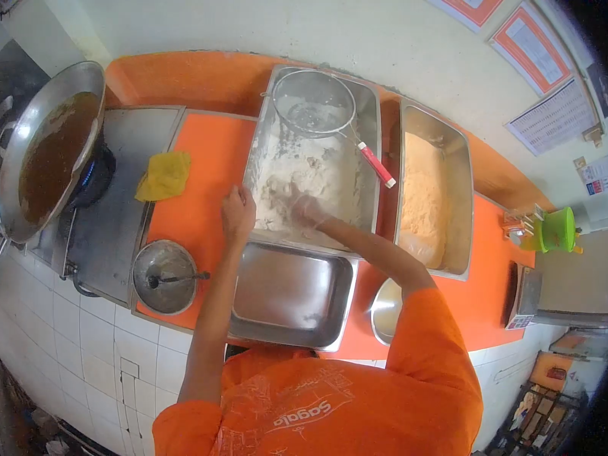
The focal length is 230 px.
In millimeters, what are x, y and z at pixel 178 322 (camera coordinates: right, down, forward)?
(-346, 271, 552)

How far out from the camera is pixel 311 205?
0.573 meters

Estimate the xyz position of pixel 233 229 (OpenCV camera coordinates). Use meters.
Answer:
(-0.142, 0.003, 0.455)

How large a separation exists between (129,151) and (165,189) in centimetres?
23.8

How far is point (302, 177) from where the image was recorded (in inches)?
26.44

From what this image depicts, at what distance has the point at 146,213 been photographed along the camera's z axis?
1.903 ft

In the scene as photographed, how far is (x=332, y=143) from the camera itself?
0.712 meters

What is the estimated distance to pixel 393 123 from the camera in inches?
27.84

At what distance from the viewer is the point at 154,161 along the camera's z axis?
578 millimetres

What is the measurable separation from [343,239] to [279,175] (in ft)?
0.938

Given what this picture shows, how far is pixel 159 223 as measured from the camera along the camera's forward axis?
0.584 meters

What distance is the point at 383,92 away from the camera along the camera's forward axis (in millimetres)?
659

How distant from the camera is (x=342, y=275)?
637 mm

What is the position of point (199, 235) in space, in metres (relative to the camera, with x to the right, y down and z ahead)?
(-0.286, 0.020, 0.599)

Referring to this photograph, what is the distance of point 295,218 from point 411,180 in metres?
0.447

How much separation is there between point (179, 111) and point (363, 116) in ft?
1.995

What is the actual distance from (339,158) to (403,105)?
28.5 cm

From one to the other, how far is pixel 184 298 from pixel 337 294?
1.385ft
